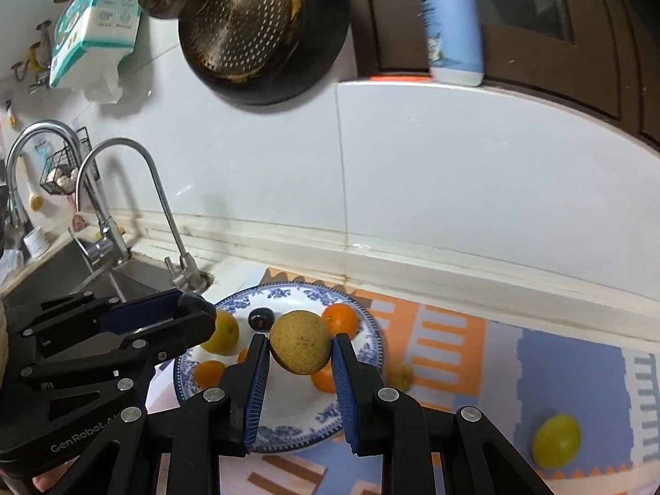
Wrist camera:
**Is it wrong to say the lemon-yellow fruit seen at 223,342 isn't to the right of the small orange seen at 340,317?**
no

**An arrow in the image starts at the small orange seen at 340,317 and ends at the lemon-yellow fruit seen at 223,342. Ignoring vertical movement, which way does it point, left or right?**
left

